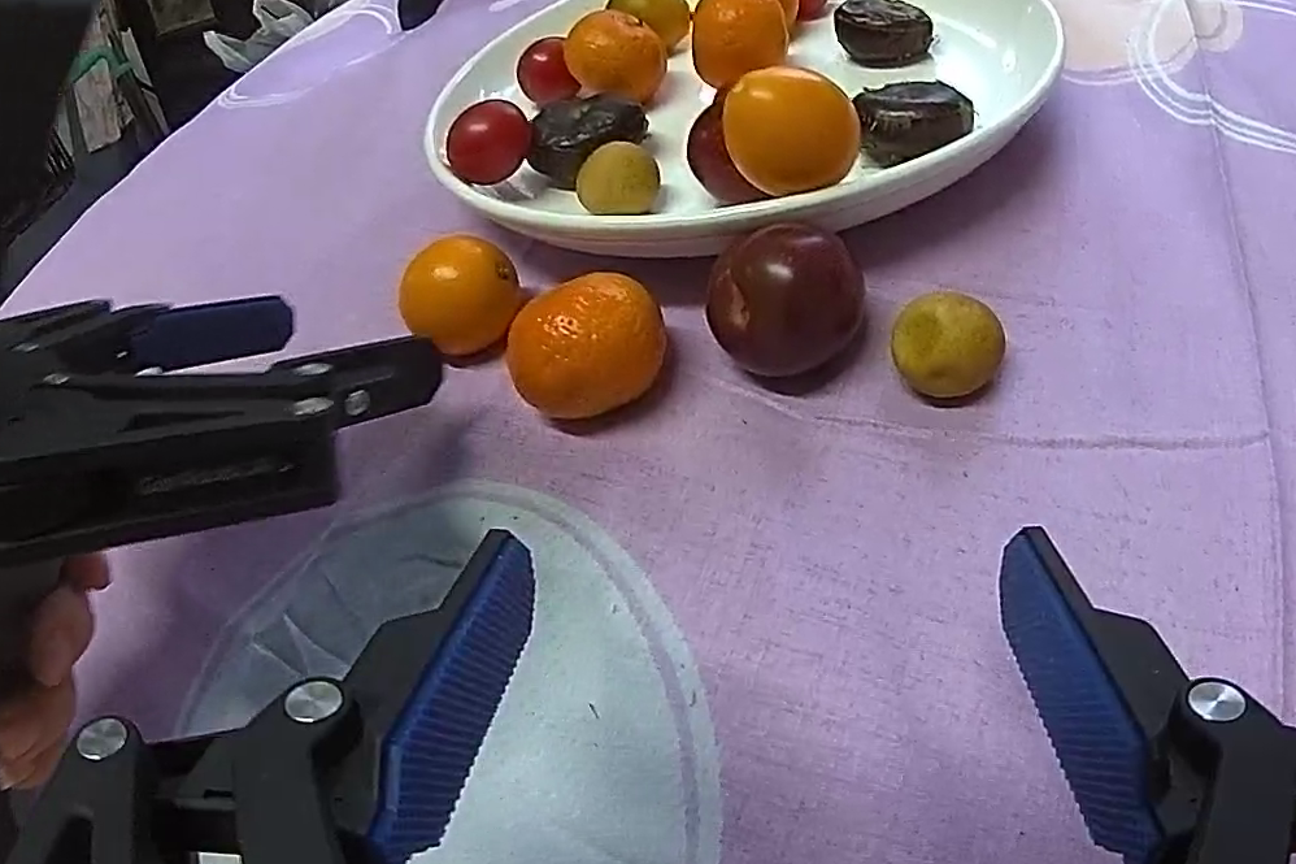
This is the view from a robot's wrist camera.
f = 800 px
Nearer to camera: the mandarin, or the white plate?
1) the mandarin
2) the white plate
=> 1
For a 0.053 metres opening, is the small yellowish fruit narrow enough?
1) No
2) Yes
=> 2
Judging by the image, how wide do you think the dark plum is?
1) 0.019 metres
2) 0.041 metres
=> 2
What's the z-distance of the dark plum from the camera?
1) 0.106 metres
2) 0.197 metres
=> 2
